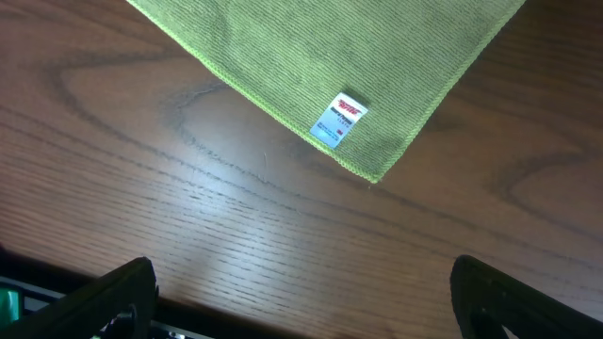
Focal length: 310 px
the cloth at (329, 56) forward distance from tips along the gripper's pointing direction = 5.5 inches
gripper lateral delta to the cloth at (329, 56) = right 0.7 inches
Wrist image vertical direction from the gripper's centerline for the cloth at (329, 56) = up
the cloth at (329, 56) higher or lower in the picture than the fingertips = higher
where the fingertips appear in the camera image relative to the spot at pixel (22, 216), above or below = below
